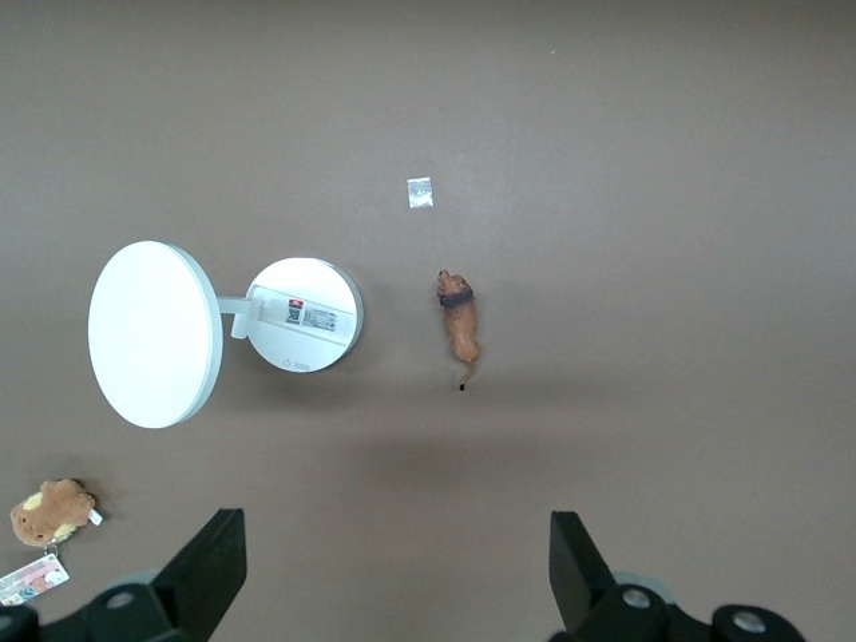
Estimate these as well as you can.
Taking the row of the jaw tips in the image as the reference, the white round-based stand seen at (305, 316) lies above it.
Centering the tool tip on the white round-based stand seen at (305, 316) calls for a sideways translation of 11.9 centimetres to the left.
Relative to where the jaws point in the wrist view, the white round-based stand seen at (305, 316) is 4.1 centimetres up.
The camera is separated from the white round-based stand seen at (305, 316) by 52.7 centimetres.
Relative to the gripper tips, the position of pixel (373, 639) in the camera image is lower.
